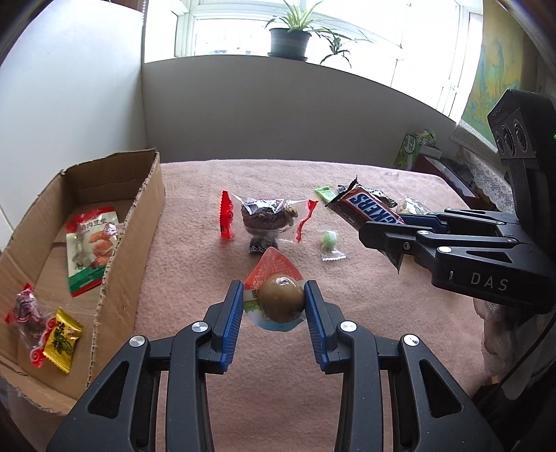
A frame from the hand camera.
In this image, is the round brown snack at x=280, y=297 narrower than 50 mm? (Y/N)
Y
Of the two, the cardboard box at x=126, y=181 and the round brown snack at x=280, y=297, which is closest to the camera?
The round brown snack
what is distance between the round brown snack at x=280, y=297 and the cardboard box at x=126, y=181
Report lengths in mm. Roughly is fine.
239 mm
